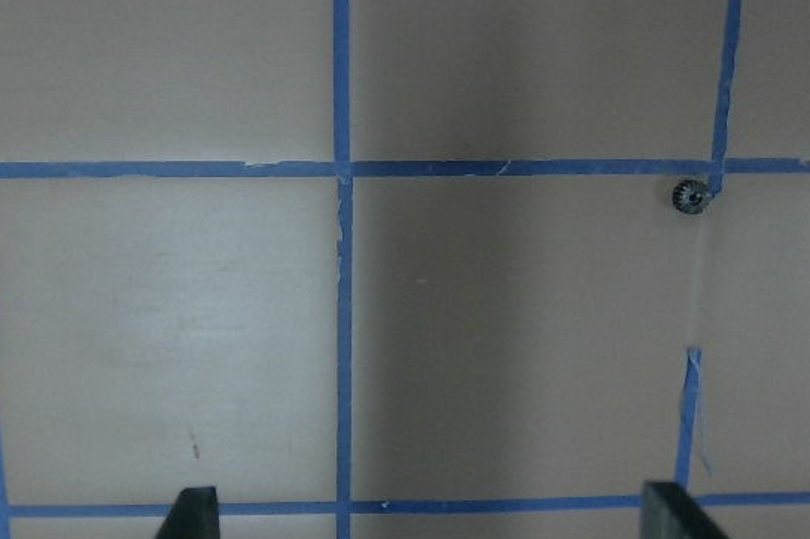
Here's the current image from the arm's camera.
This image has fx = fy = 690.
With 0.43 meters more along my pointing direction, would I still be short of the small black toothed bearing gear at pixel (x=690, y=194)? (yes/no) no
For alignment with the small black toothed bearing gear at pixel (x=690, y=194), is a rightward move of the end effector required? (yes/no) yes
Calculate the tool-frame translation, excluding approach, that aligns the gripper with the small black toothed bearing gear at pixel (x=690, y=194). 0.189 meters right; 0.060 meters up
